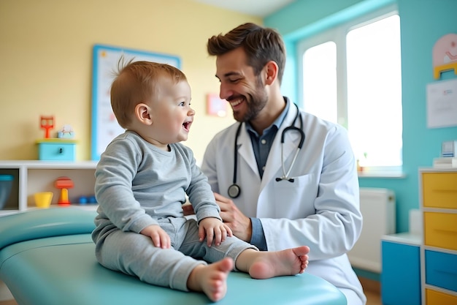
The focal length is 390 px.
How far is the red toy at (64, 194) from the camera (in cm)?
305.9
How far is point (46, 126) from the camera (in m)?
3.068
